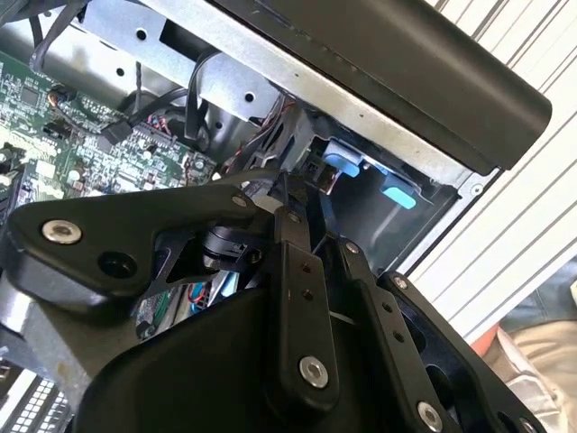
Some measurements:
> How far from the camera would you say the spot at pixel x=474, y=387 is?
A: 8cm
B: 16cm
A
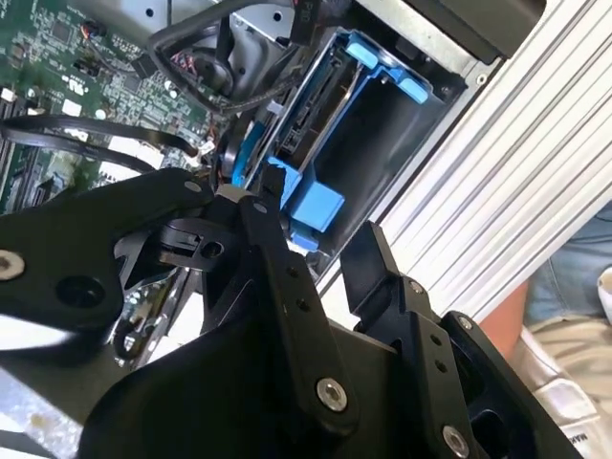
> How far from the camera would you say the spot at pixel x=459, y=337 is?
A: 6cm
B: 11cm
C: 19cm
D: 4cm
B
